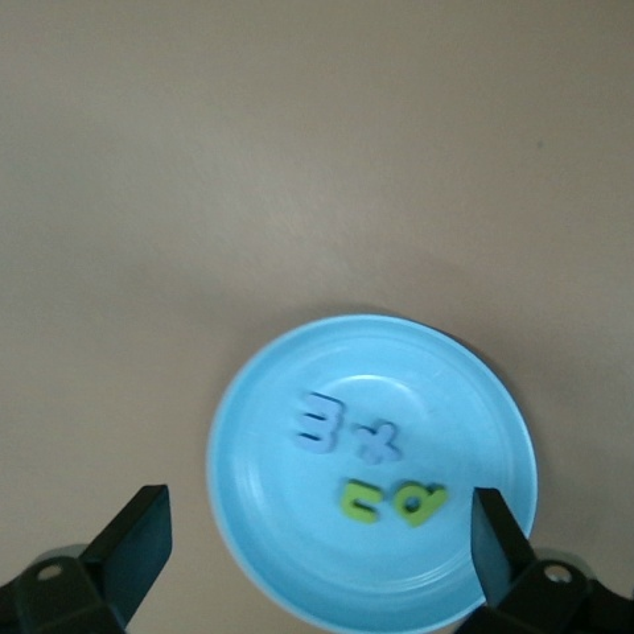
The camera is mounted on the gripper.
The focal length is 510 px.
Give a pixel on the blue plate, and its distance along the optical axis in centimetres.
(256, 528), 33 centimetres
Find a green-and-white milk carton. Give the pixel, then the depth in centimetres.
The camera can't see the green-and-white milk carton from here.
